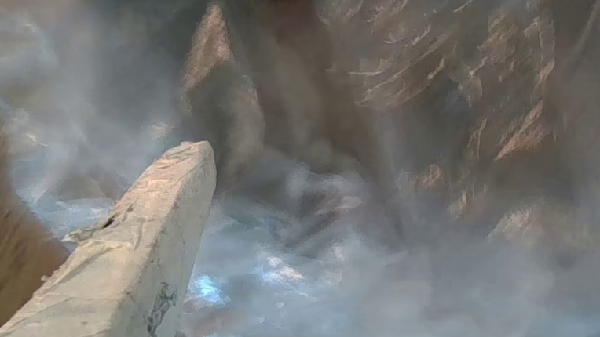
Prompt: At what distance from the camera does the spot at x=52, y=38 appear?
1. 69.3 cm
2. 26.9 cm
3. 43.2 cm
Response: 3.

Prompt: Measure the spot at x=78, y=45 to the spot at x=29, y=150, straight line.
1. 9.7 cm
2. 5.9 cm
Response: 1.

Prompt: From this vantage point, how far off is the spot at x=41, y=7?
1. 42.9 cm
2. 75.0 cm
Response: 1.

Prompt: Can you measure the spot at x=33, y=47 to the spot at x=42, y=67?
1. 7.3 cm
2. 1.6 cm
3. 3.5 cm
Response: 2.

